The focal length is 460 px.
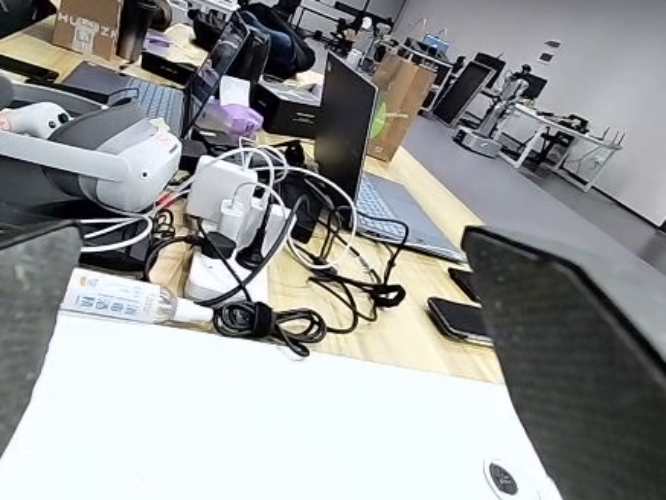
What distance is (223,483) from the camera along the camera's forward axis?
328 millimetres

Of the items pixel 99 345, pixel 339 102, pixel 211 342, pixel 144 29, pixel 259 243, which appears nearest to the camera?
pixel 99 345

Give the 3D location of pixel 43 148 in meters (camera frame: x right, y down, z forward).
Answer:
(-0.285, -0.100, 0.419)

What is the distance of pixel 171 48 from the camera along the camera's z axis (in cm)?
144.1

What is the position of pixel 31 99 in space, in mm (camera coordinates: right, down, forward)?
(-402, -200, 563)

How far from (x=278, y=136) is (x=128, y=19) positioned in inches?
19.40

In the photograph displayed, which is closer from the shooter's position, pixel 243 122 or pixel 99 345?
pixel 99 345

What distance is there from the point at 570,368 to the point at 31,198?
0.529 metres

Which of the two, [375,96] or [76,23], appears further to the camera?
[76,23]

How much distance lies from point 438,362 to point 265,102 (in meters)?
0.801

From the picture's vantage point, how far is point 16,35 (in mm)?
958

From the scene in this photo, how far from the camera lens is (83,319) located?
0.383m

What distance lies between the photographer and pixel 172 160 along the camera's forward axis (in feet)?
1.683

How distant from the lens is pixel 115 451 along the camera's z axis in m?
0.307

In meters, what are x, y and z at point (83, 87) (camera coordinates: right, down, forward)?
(-0.494, -0.322, 0.846)

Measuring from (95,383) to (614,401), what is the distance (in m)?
0.363

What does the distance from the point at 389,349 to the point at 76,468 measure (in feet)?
1.197

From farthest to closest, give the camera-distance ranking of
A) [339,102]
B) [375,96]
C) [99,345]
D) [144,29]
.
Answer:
[144,29] → [339,102] → [375,96] → [99,345]

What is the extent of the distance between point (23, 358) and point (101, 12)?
48.06 inches

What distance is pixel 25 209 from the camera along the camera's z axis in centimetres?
44.0

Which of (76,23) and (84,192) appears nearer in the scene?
(84,192)

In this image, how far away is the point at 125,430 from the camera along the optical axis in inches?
12.72

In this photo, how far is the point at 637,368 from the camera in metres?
0.059
